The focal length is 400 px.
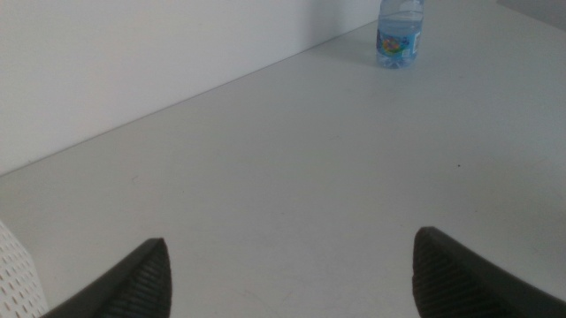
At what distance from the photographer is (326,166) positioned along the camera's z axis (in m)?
0.52

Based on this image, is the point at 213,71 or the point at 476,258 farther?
the point at 213,71

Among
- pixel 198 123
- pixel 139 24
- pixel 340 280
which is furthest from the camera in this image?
pixel 198 123

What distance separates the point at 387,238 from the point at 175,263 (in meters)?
0.23

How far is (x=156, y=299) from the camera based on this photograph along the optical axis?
0.342 ft

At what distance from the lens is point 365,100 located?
600mm

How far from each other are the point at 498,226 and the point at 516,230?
0.02 m

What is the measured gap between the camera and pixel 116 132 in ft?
2.02

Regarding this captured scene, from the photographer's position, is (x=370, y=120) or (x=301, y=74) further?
(x=301, y=74)

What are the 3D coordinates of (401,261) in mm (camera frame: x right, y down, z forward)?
(117, 104, 412)

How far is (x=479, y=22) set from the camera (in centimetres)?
71.5

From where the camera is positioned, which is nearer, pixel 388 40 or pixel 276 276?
pixel 276 276

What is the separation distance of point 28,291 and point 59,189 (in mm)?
178

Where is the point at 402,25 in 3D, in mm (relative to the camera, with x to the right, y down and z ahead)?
(169, -199, 588)

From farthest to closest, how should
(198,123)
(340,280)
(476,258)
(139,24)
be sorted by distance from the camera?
(198,123) > (139,24) > (340,280) > (476,258)

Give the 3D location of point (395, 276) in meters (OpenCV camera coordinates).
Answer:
(0.108, 0.115, 0.402)

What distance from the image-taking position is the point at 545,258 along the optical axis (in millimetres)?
395

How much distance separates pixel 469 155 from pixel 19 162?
24.24 inches

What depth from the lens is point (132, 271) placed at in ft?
0.31

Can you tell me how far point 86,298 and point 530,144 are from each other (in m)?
0.55

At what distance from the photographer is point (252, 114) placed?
23.91 inches

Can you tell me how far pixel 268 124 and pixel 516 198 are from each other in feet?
1.08

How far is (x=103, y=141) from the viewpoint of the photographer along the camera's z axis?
60.3cm
